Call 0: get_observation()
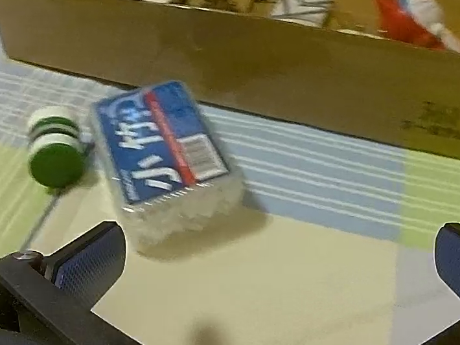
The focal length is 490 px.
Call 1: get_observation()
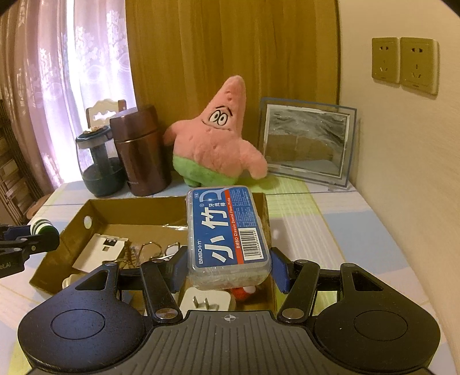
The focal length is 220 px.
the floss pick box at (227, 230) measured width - 4.8 cm
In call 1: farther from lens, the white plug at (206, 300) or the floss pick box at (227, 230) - the white plug
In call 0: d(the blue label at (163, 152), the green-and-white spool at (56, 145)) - 5.9 cm
